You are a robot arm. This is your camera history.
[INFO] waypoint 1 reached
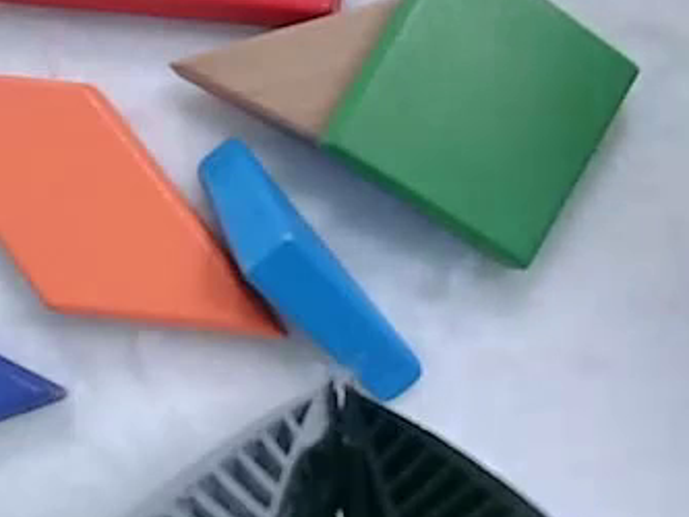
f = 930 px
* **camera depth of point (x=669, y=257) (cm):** 14.0
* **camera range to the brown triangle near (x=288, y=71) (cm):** 14.1
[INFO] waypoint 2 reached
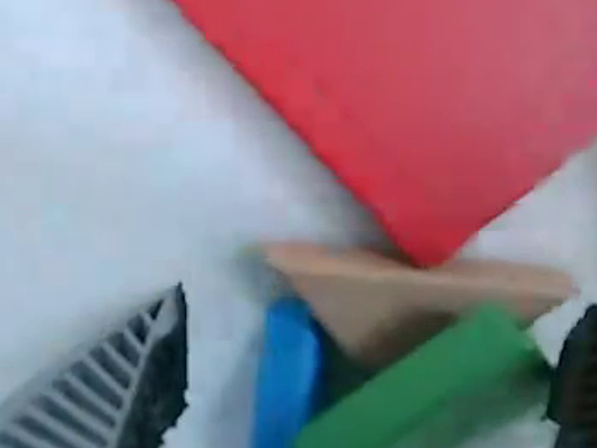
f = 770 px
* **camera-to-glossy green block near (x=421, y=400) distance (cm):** 11.6
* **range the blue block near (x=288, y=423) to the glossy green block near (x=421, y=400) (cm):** 2.2
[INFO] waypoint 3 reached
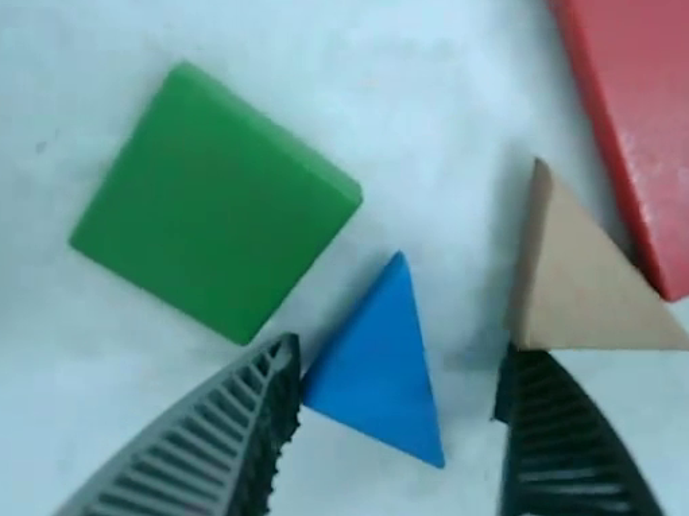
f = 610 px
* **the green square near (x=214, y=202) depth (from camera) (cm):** 10.3
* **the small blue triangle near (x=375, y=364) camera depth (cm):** 11.8
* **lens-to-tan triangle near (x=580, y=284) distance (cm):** 11.1
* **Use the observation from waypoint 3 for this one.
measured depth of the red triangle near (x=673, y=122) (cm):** 10.1
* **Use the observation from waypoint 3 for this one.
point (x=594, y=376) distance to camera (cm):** 13.1
